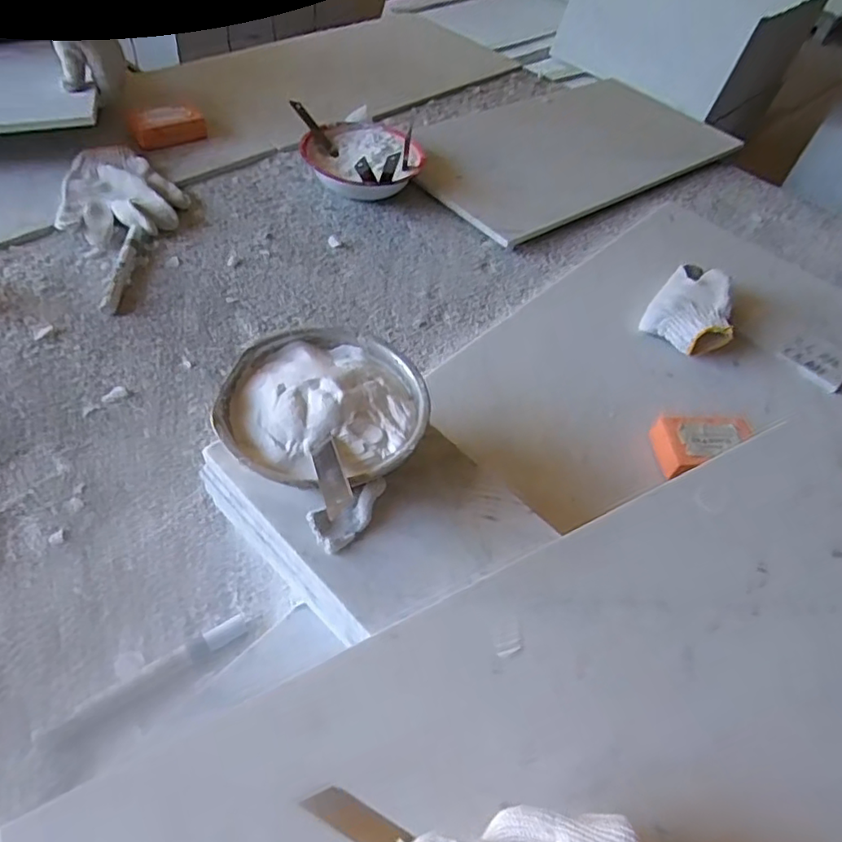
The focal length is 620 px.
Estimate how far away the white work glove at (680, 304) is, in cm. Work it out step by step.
Edge pixels: (638, 326), (733, 327)
Physical size: about 11.3 cm
Size in the image = sqrt((733 - 638)^2 + (327 - 326)^2) = 95 px
Distance = focal length * physical size / size in the image = 620 * 11.3 / 95 = 73.7 cm
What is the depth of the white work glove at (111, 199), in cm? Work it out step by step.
Edge pixels: (59, 203), (190, 203)
Physical size: about 16.2 cm
Size in the image = 190 - 59 = 131 px
Distance = focal length * physical size / size in the image = 620 * 16.2 / 131 = 76.7 cm
